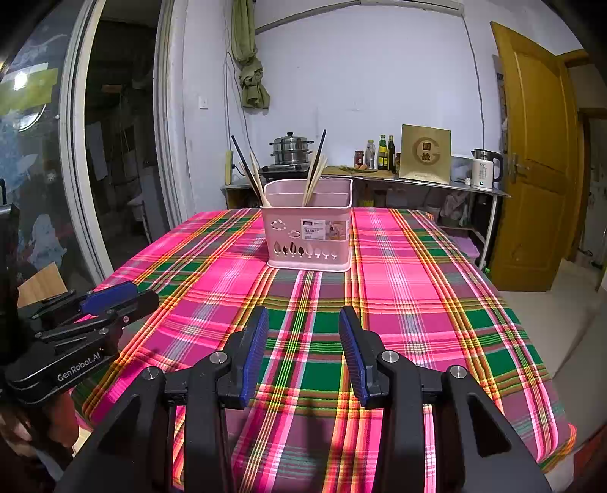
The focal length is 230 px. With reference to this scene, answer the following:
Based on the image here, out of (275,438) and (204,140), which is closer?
(275,438)

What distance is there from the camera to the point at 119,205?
92.84 inches

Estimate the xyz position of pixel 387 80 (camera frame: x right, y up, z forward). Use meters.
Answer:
(0.616, 1.250, 1.244)

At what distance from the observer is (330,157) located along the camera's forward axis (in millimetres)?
1640

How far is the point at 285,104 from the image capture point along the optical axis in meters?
1.547

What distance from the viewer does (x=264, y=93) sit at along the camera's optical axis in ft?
4.936

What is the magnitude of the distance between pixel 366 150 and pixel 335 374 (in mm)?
1634

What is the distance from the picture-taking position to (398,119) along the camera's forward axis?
136.0 cm

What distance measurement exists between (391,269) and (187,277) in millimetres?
361

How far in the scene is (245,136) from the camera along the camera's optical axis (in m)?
1.583

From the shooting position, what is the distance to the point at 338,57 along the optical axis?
125.9 cm

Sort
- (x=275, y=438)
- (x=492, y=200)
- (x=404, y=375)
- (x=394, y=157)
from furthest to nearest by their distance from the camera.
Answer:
(x=394, y=157)
(x=492, y=200)
(x=275, y=438)
(x=404, y=375)

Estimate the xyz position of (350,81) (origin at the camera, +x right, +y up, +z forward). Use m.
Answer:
(0.355, 1.263, 1.333)

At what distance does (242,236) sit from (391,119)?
1465 millimetres

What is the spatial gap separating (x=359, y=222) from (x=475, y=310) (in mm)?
387

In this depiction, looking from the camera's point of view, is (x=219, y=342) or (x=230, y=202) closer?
(x=219, y=342)

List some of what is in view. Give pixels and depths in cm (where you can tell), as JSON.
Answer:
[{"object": "kettle", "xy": [485, 169], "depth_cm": 93.8}, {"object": "yellow door", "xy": [530, 159]}]

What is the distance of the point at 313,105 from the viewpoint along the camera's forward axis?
1.496 m
